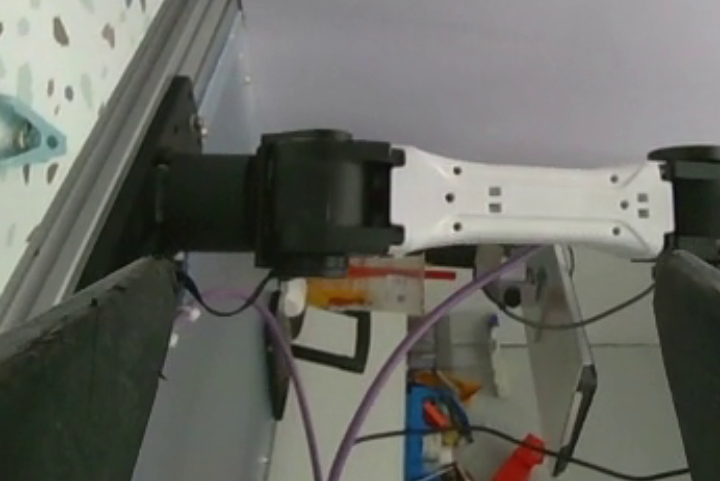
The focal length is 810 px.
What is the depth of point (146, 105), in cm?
50.1
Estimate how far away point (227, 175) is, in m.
0.499
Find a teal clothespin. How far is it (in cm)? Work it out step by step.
Position in the image: (34, 138)
Edge pixels: (22, 105), (22, 165)
Size in the image = 165 − 105 = 60 px
Physical size ≈ 2.5 cm
Distance from the camera = focal length × physical size ÷ size in the image = 810 × 2.5 ÷ 60 = 33.8 cm
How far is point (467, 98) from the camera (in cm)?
83.6
